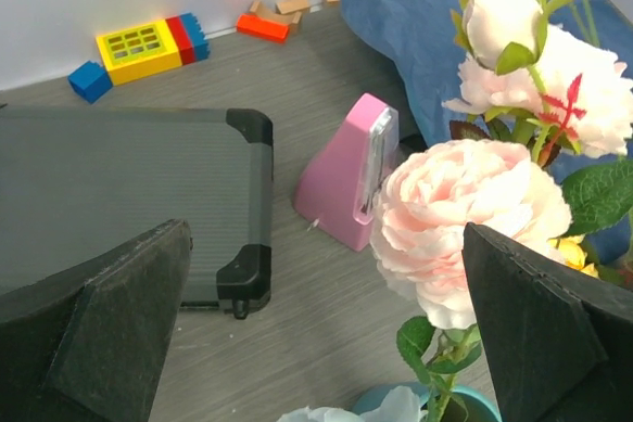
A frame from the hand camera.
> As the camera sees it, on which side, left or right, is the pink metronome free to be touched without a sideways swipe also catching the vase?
left
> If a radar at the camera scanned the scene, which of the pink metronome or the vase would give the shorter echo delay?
the vase
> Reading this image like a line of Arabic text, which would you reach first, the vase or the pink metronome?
the vase
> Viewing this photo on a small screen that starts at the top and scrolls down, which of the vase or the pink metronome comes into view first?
the pink metronome
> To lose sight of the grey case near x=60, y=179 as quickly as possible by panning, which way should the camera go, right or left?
right
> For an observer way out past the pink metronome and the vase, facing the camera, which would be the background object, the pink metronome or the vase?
the vase
